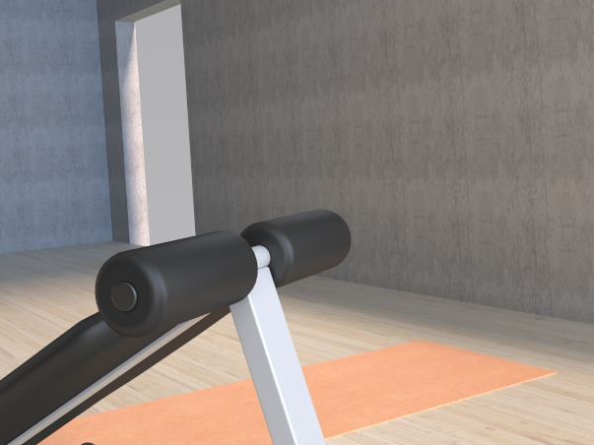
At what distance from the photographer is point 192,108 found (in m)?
6.80

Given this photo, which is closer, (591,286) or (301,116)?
(591,286)

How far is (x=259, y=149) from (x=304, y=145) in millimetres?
582

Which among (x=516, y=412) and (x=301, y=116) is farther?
(x=301, y=116)

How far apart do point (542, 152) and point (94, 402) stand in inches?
115

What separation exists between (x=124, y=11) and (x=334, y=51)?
131 inches

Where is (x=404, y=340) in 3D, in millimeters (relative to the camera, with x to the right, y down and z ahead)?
(446, 487, 3634)

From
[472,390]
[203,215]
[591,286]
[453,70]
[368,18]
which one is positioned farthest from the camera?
[203,215]

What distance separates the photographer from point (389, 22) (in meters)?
4.63

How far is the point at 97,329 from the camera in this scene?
91 cm

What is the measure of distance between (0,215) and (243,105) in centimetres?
309

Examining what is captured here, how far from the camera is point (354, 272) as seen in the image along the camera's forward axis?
16.9 feet

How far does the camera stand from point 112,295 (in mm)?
826

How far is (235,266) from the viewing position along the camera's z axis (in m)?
0.92

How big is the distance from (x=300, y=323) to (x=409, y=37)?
5.23 feet

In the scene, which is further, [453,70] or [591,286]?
[453,70]

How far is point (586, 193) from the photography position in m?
3.64

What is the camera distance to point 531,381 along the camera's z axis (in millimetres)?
2920

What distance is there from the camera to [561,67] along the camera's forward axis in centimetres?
367

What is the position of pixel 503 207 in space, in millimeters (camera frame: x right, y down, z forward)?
(969, -71, 4057)

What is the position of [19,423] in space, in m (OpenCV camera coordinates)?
(-0.33, 0.24, 1.08)

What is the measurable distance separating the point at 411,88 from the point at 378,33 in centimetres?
41

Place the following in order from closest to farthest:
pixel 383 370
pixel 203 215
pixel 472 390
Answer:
pixel 472 390 < pixel 383 370 < pixel 203 215
